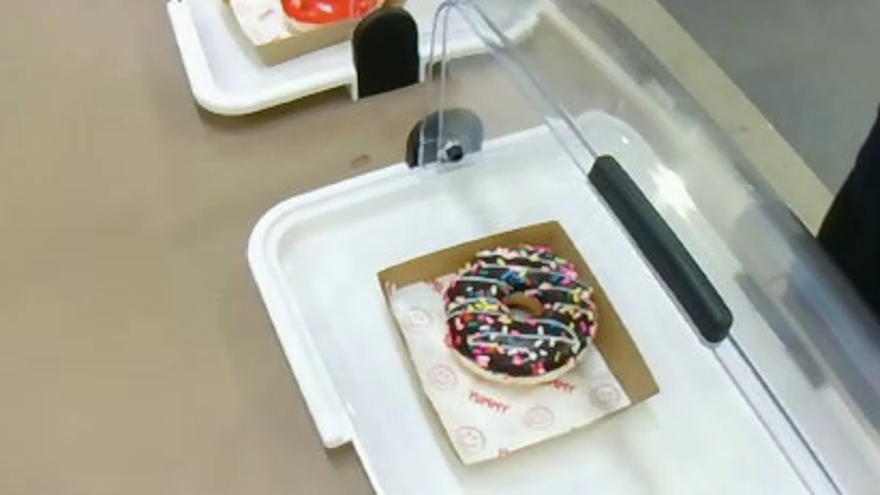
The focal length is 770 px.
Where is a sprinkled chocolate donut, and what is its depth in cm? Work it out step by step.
Position in the image: (519, 309)
Edge pixels: (445, 318), (595, 310)
Size in the image = sqrt((595 - 445)**2 + (318 - 310)**2) = 150 px
Real size ~ 9.1 cm
Depth = focal length * real size / size in the image = 770 * 9.1 / 150 = 46.7 cm
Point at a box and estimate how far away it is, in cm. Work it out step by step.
Position in the image: (613, 341)
Edge pixels: (479, 240), (558, 434)
Size in the image = sqrt((558 - 479)**2 + (434 - 240)**2) = 209 px
Real size ~ 13.7 cm
Depth = focal length * real size / size in the image = 770 * 13.7 / 209 = 50.5 cm
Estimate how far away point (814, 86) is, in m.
2.177
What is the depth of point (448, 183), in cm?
54.0
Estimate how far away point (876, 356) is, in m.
0.315
